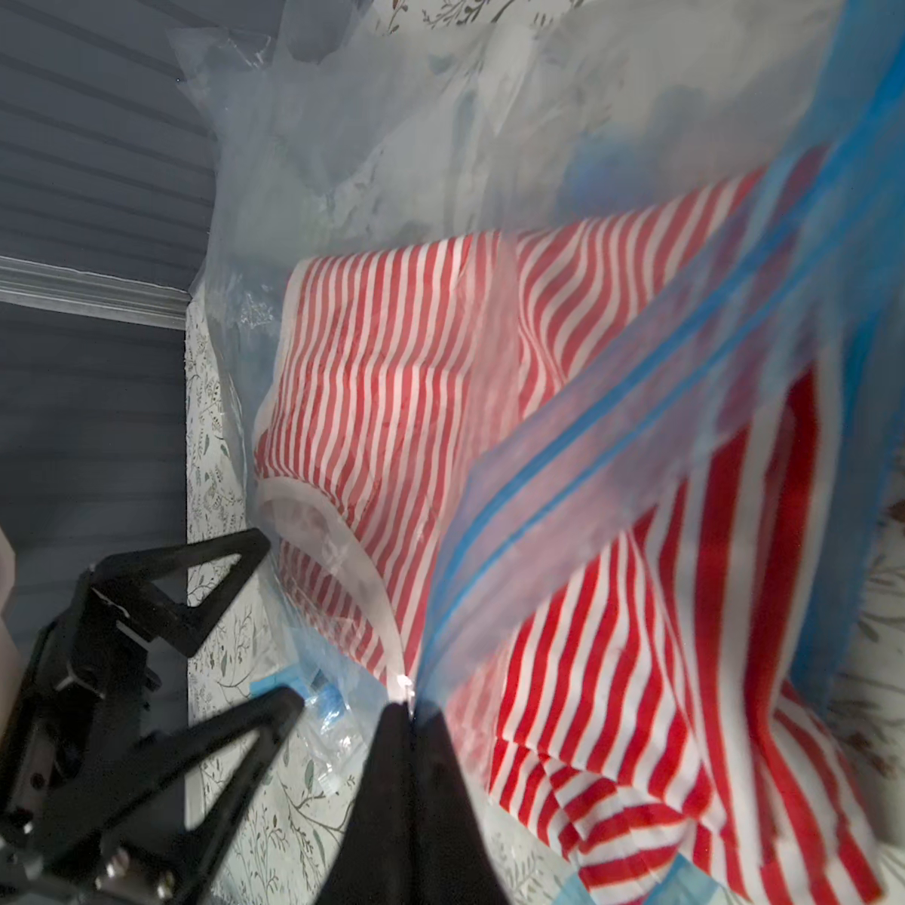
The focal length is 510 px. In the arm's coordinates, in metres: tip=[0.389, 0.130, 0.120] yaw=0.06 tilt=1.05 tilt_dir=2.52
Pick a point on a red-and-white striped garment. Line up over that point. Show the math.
Red-and-white striped garment: at (664, 752)
Where the gripper would land: (652, 660)
Error right in the picture ≈ 0.002 m
Error up in the picture ≈ -0.022 m
Picture right, in the arm's axes = (cos(yaw), sin(yaw)) = (cos(0.06), sin(0.06)) = (0.998, 0.060)
Picture up, in the arm's axes = (-sin(yaw), cos(yaw)) = (-0.060, 0.998)
Move = error right × picture right + error up × picture up = 0.002 × (0.998, 0.060) + (-0.022) × (-0.060, 0.998) = (0.003, -0.022) m
Goal = tip + move = (0.389, 0.130) + (0.003, -0.022) = (0.392, 0.108) m
Length of the move = √(0.003² + (-0.022)²) = 0.022 m
Already lined up (within 0.02 m)? 0.022 ≥ 0.02, so no
